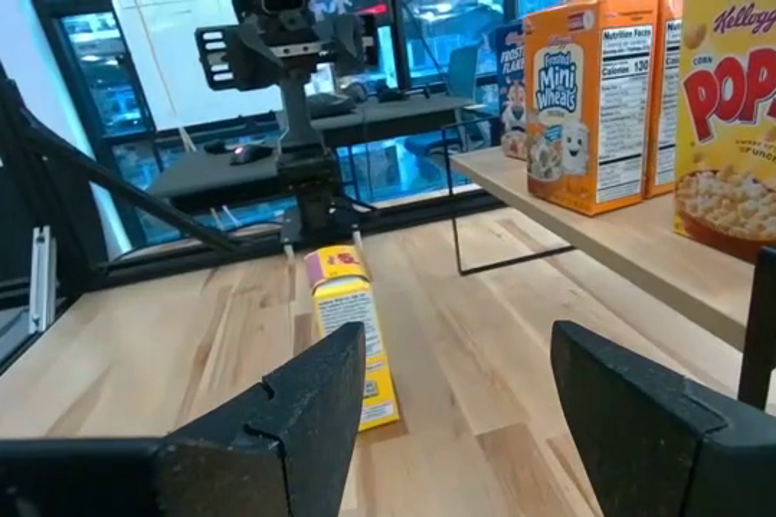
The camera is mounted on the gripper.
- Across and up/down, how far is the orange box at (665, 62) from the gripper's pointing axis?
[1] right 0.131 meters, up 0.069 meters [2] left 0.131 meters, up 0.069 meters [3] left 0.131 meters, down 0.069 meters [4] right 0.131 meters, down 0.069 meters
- [1]
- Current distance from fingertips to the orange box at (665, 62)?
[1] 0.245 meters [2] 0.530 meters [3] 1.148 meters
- [1]
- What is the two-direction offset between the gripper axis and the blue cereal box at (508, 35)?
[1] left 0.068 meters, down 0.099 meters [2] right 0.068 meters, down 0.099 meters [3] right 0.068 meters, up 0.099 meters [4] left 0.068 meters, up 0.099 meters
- [3]
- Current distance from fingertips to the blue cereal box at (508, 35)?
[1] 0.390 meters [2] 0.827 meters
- [1]
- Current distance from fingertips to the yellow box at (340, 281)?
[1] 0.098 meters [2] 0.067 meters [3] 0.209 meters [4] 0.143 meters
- [3]
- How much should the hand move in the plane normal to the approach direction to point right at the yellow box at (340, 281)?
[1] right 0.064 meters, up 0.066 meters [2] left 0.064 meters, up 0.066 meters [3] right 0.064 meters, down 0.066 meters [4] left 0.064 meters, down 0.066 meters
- [4]
